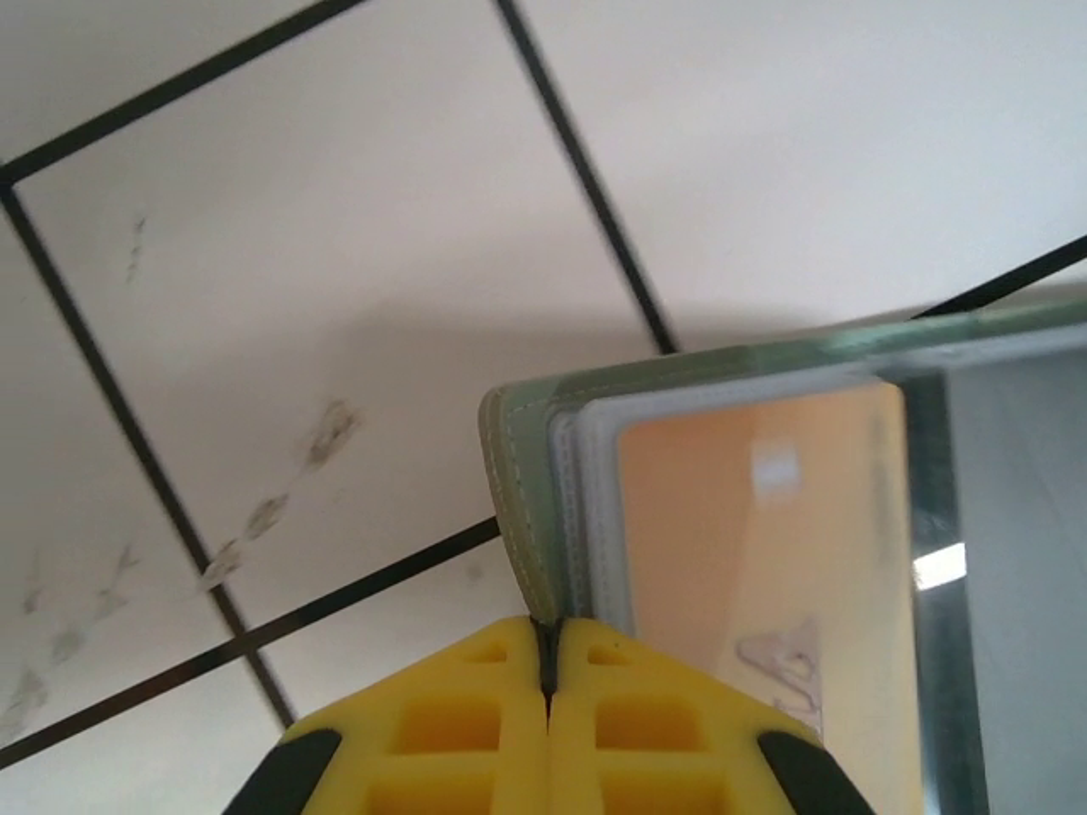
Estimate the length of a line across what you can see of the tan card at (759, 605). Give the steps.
Real span ~ 5.0 cm
Opposite edges: (634, 612), (909, 598)
Span in pixels = sqrt((909 - 634)**2 + (612 - 598)**2) = 275 px
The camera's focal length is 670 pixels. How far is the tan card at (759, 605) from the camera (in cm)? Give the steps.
Depth = focal length * real span / span in pixels = 670 * 5.0 / 275 = 12.2 cm
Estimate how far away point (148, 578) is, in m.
0.132
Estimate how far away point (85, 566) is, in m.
0.132
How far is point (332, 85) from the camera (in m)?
0.123
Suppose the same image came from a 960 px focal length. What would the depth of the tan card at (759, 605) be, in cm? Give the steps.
Depth = focal length * real span / span in pixels = 960 * 5.0 / 275 = 17.5 cm
